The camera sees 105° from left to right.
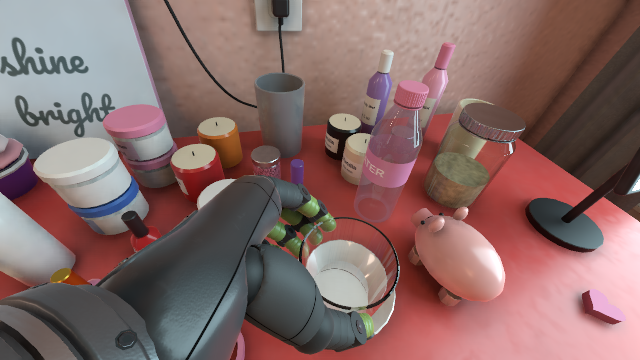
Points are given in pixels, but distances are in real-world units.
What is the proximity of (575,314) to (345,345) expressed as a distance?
349 millimetres

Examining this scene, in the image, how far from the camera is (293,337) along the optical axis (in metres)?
0.10

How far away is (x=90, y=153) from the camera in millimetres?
277

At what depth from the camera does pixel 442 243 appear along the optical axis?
0.28m

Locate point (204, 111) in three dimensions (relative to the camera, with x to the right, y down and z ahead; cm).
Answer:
(-24.7, -14.7, 52.7)

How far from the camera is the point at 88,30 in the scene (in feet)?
1.18

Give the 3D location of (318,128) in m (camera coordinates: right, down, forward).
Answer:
(-0.003, -0.116, 0.556)

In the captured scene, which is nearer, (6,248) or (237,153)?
(6,248)

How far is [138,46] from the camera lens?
383mm

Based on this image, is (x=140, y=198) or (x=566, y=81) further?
(x=566, y=81)

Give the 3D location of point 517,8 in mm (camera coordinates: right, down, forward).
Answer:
(451, -392, 562)

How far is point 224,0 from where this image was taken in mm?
410

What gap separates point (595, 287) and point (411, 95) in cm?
36.0

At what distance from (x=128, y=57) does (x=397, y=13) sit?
0.49 m

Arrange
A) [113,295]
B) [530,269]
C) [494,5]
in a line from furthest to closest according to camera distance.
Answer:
[494,5], [530,269], [113,295]

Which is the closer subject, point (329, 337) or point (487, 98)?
point (329, 337)

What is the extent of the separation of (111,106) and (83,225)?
201mm

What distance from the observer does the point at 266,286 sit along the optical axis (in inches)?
3.56

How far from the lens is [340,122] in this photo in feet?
1.46

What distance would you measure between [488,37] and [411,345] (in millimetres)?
688

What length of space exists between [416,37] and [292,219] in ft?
1.77

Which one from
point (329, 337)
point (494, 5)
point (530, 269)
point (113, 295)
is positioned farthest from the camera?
point (494, 5)

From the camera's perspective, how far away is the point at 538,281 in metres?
0.32
